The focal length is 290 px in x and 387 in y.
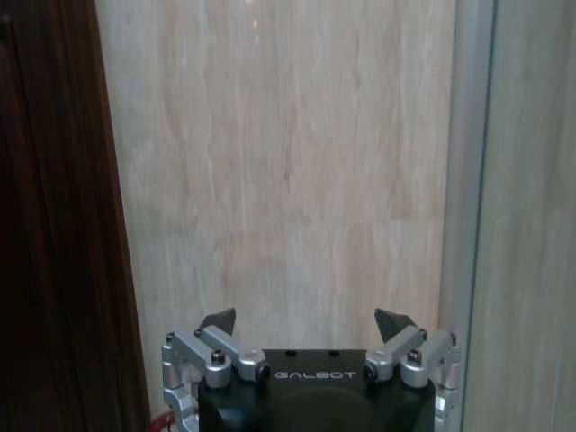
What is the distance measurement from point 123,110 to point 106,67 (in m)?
0.048

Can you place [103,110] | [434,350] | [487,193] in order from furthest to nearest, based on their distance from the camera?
[487,193]
[103,110]
[434,350]

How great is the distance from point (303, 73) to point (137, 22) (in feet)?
0.800

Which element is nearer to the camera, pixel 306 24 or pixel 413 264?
pixel 306 24

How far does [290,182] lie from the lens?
0.464 m

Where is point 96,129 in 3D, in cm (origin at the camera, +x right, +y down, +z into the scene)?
(-27.6, -9.6, 41.0)

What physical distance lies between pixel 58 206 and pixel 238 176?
14.47 inches

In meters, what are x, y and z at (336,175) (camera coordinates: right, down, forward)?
(0.072, -0.053, 0.468)

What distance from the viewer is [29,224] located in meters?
0.546

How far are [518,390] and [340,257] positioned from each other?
418 mm

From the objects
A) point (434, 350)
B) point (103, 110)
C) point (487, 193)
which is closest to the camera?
point (434, 350)

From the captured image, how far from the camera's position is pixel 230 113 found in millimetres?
441

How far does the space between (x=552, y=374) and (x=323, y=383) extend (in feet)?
2.260

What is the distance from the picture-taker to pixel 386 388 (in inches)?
4.80

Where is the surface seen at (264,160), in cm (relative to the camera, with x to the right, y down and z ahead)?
(-4.2, -6.9, 45.6)

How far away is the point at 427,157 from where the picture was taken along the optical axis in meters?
0.475

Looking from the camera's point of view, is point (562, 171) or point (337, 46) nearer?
point (337, 46)

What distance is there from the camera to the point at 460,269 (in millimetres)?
465

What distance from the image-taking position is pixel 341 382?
0.123m

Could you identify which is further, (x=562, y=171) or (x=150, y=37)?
(x=562, y=171)

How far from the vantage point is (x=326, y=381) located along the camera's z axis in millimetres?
124

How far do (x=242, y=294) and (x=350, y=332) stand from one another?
0.643ft

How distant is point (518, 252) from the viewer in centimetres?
51.2
